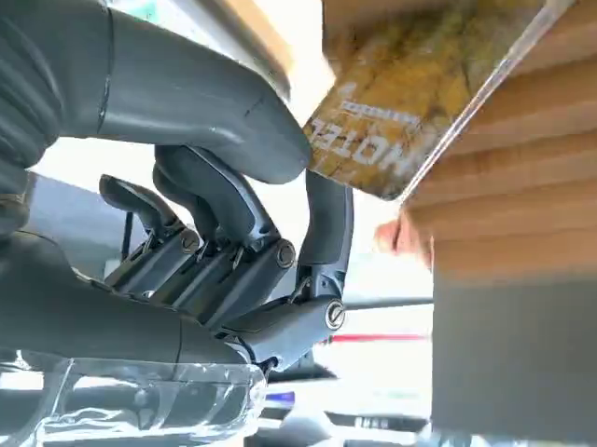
- Next, the distance between the surface at (571,342) and the surface at (285,32).
- 26.9 centimeters
- Between the surface at (285,32) and the surface at (470,386), which is at greater depth?
- The surface at (470,386)
- Can you tell how much farther the camera is from the surface at (571,342) than from the surface at (500,256)?
- 6.4 centimeters
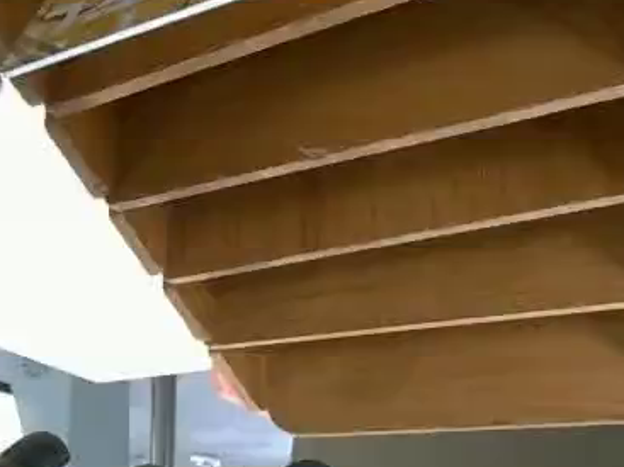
- Next, the distance between the surface at (471,106) and the surface at (148,58).
- 5.5 centimeters
- Between the surface at (427,415) and the surface at (148,58), which is at greater depth?
- The surface at (427,415)
- Can you tell how much farther the camera is from the surface at (306,418) than from the surface at (211,45)?
- 6.5 centimeters
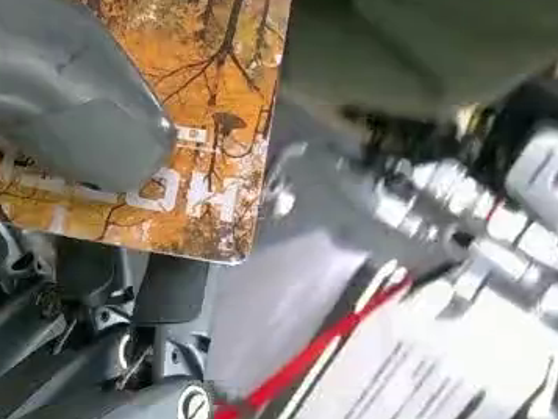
- Next, the distance between the surface at (508,255) and the surface at (513,394).
- 413.1 centimeters
- Between the surface at (483,374) and the surface at (508,255), which is at greater depth?
- The surface at (483,374)
- Can you tell how much farther the camera is from the surface at (413,274) than from the surface at (522,265)?
- 144.0 centimeters
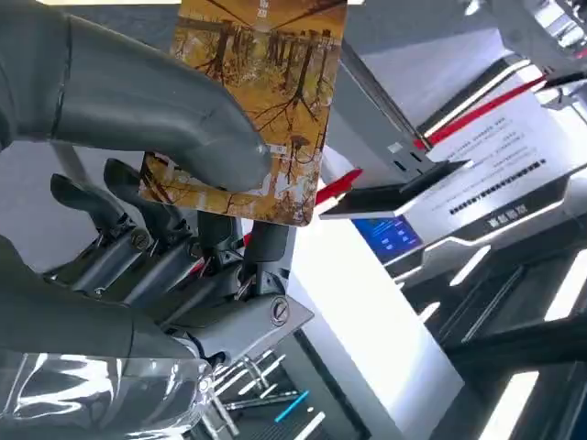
- Next, the distance between the surface at (377,359) and the surface at (548,387).
- 117.1 centimeters
- Between the surface at (530,168) and the surface at (548,387), which is at greater depth?
- The surface at (530,168)
